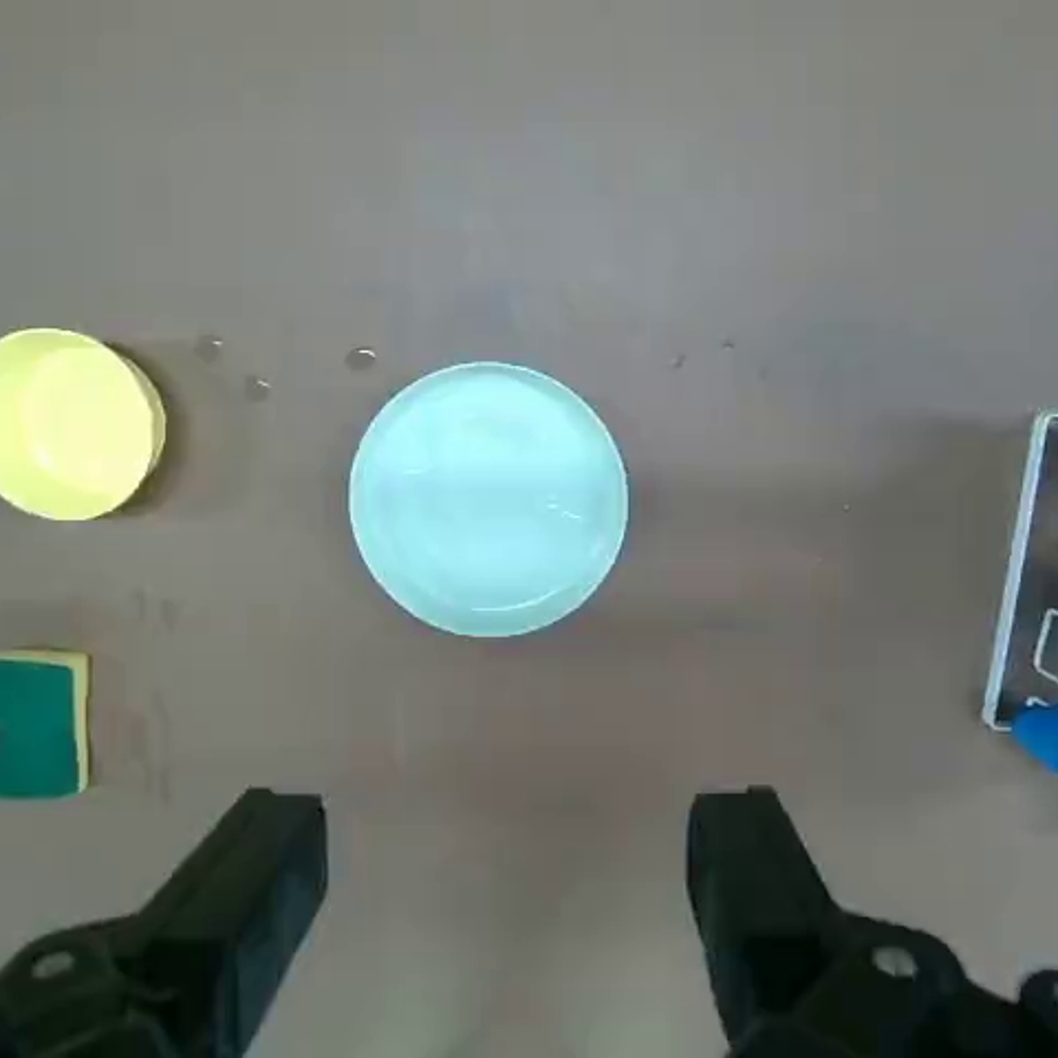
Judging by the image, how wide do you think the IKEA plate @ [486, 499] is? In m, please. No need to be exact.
0.19 m
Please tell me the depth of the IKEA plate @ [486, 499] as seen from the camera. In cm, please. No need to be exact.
58 cm
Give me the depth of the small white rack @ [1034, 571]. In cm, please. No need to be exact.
60 cm
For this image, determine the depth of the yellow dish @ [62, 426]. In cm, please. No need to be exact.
56 cm
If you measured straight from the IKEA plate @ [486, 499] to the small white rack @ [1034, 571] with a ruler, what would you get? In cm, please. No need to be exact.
39 cm
